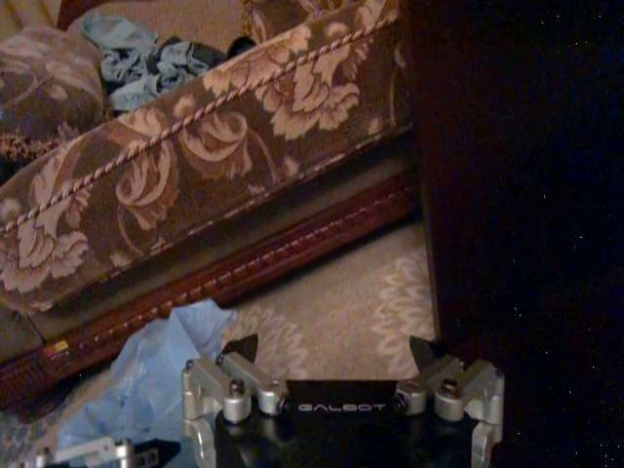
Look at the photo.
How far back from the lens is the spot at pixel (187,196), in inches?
about 25.7 inches
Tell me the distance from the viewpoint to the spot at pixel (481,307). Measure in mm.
about 487 millimetres
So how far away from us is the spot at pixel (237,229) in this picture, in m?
about 0.791 metres
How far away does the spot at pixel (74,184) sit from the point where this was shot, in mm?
about 627 millimetres
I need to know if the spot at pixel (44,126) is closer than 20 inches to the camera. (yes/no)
no
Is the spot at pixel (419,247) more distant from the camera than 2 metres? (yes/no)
no
